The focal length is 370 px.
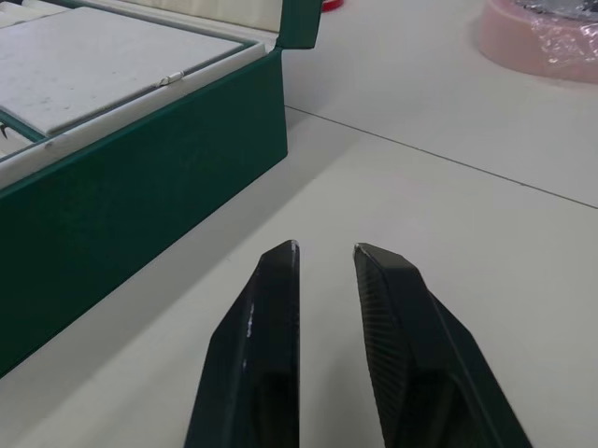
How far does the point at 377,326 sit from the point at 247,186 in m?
0.129

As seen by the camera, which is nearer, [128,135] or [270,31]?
[128,135]

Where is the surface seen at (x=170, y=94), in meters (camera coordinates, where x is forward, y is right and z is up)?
(0.133, -0.046, 0.048)

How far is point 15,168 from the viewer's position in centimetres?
10.3

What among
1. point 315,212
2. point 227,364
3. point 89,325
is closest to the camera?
point 227,364

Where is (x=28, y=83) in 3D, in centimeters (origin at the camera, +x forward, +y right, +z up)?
(14.1, -10.4, 5.6)

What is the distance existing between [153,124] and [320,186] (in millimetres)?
88

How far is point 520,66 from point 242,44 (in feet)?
0.820

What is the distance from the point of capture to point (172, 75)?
0.133 m

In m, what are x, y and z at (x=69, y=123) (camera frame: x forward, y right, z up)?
(0.118, -0.074, 0.033)

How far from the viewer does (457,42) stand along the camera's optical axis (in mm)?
330

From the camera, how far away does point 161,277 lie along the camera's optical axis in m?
0.149

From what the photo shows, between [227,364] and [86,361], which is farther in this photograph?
[86,361]

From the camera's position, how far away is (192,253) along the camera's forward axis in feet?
0.519

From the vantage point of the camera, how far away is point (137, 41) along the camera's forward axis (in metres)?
0.170

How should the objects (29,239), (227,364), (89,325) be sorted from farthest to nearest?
(89,325) → (29,239) → (227,364)

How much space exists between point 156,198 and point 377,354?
10.5cm

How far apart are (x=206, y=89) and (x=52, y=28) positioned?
117 millimetres

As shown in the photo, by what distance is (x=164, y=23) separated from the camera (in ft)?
0.637

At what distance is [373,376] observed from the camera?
80 mm

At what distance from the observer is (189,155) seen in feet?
0.483

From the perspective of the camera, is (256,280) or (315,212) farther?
(315,212)

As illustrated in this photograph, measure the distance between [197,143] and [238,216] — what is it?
0.041 m
